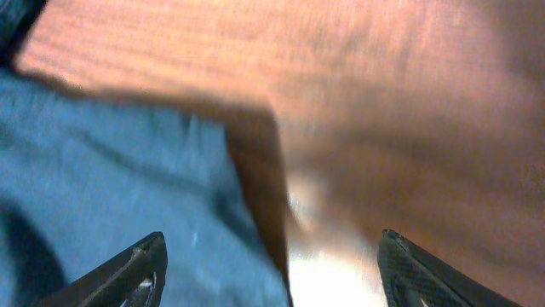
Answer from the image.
[request] Lateral offset direction of the blue cloth at pixel (103,171) relative to the TCP: left or right?
[reply] left
[request] Would the gripper still be short of the blue cloth at pixel (103,171) after advancing 20 cm in the direction it points? Return a boolean.
[reply] false
